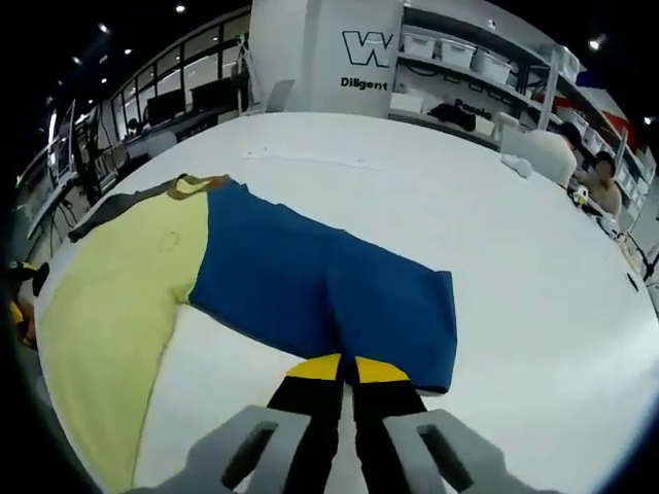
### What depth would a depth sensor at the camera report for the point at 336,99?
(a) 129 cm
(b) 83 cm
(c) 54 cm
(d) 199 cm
d

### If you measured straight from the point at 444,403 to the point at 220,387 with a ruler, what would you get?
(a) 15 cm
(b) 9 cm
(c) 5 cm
a

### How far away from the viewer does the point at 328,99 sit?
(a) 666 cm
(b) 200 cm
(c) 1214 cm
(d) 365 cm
b

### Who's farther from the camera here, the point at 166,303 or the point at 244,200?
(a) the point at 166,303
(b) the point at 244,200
b

